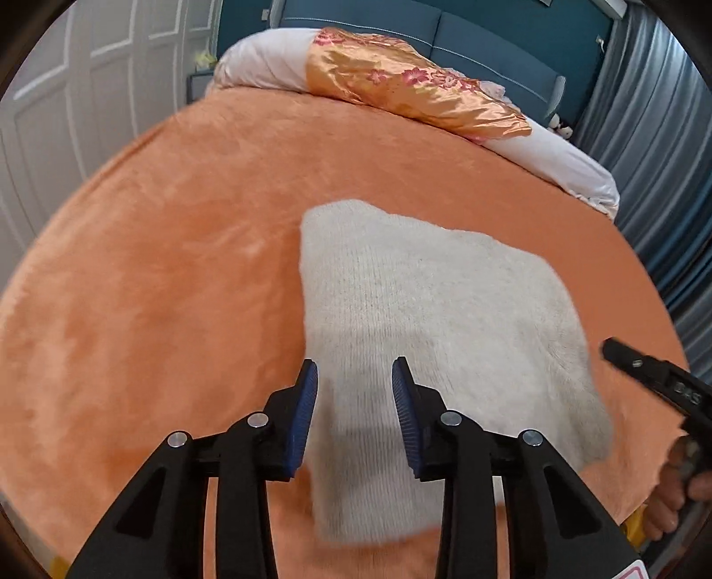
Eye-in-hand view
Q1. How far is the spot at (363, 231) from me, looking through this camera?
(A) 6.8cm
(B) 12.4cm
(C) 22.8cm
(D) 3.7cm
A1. C

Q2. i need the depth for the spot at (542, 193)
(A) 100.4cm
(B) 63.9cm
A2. B

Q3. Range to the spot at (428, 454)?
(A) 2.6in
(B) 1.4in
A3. A

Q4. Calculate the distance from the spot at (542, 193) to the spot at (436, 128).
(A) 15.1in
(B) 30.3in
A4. A

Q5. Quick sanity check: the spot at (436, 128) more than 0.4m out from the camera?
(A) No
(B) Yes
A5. B

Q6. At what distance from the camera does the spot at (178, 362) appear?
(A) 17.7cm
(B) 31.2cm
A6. A

